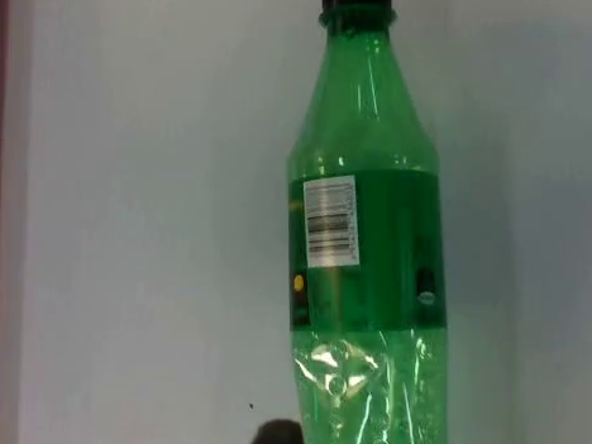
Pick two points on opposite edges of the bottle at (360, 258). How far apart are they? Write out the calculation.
Physical size ≈ 5.9 cm
Endpoints: (290, 262), (440, 254)
Size in pixels = √((440 - 290)² + (262 - 254)²) = 150 px
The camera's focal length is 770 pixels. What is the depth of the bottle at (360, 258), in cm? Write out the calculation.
Depth = focal length · physical size / size in pixels = 770 · 5.9 / 150 = 30.3 cm
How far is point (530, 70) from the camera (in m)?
0.35
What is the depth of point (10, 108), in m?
0.36
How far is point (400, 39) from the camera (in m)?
0.36
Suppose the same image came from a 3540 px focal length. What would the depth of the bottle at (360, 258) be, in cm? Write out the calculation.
Depth = focal length · physical size / size in pixels = 3540 · 5.9 / 150 = 139.2 cm
